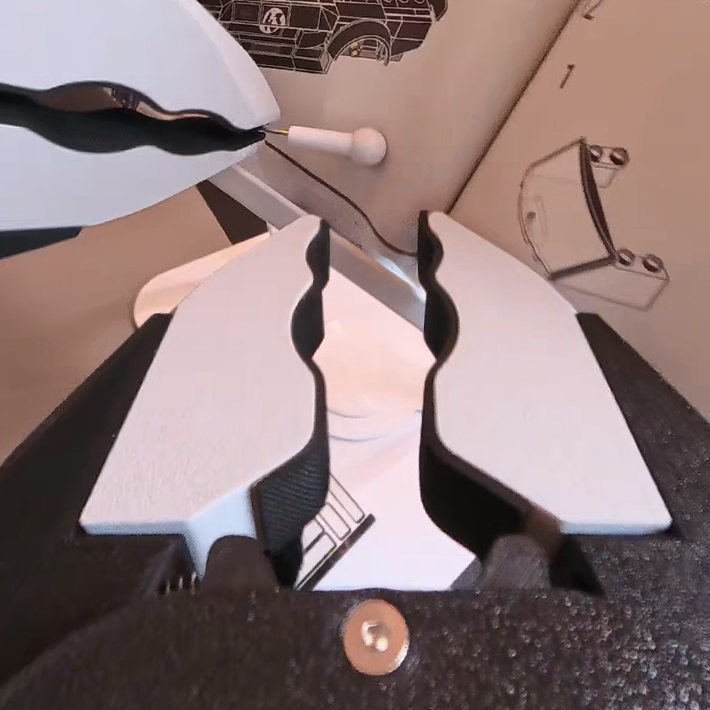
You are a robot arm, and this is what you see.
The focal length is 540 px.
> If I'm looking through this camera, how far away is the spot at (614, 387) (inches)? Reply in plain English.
The z-distance from the camera to the spot at (614, 387) is 3.2 inches.
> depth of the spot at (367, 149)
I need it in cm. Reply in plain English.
The z-distance from the camera to the spot at (367, 149) is 13.9 centimeters.
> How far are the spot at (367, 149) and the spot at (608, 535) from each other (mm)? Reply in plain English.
From the spot at (367, 149) to the spot at (608, 535) it is 108 millimeters.
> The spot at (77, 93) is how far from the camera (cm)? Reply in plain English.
Measured from the camera, the spot at (77, 93) is 13.9 centimeters away.
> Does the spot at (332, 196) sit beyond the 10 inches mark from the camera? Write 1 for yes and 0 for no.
0
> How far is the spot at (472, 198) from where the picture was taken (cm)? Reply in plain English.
Relative to the camera, the spot at (472, 198) sits at a depth of 12.4 centimeters.
